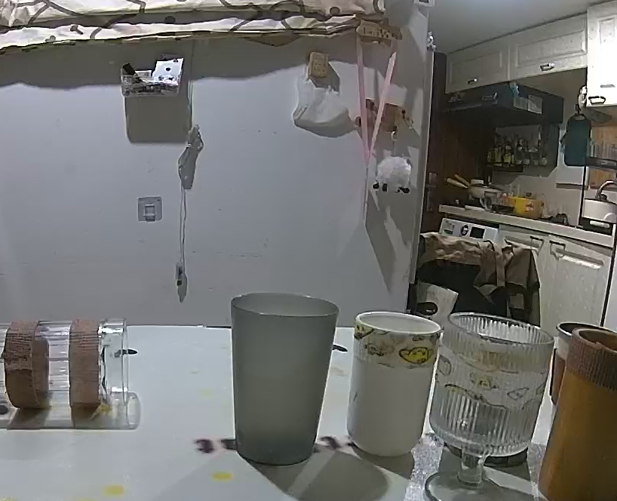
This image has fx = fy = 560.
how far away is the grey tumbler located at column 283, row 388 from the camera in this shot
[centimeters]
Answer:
37.2 cm from the camera.
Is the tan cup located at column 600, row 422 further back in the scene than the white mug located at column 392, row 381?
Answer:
No
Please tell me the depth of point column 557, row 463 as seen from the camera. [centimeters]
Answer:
Its depth is about 35.3 cm.
